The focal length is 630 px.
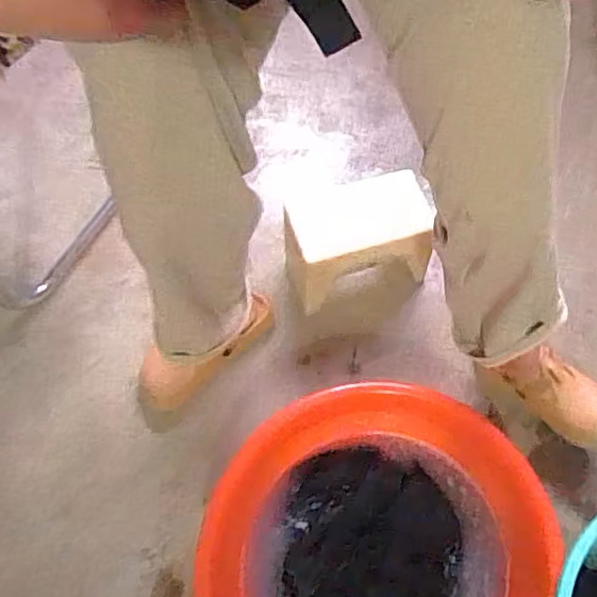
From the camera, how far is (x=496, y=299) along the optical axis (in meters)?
0.75

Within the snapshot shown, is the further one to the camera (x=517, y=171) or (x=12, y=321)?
(x=12, y=321)

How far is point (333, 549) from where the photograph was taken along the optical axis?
897 millimetres

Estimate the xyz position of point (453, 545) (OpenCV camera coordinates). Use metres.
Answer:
(0.230, 0.361, 0.897)

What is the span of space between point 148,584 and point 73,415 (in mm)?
305

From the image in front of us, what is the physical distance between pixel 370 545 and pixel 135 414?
0.43m

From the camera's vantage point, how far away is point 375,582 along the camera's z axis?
0.88 metres

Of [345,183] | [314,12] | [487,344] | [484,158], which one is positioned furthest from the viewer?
[345,183]

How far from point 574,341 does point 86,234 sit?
0.93 m

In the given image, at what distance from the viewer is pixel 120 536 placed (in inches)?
37.92

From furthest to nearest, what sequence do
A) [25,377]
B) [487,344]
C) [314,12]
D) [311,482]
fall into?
[25,377], [311,482], [487,344], [314,12]

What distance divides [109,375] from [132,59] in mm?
667

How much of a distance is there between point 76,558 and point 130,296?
0.45 metres

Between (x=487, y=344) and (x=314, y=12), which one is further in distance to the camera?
(x=487, y=344)

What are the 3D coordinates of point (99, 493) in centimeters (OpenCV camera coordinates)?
(-29.7, 29.7, 100.2)

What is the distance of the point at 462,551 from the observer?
890 mm

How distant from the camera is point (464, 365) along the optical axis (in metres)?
1.09

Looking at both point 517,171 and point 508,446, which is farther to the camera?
point 508,446

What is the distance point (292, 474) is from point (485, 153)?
0.56 metres

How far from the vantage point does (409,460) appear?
0.96 m

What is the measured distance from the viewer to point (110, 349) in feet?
3.75

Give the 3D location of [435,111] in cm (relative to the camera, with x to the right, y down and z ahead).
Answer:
(13.3, -17.9, 58.3)

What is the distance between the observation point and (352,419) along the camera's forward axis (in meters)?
0.94
